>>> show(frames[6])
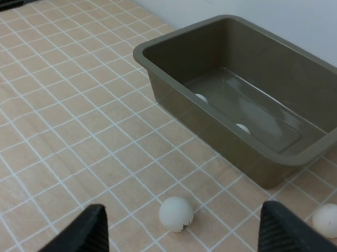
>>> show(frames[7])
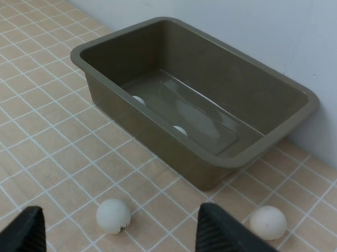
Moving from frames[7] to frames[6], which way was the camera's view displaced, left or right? left
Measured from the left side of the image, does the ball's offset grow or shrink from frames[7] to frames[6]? grow
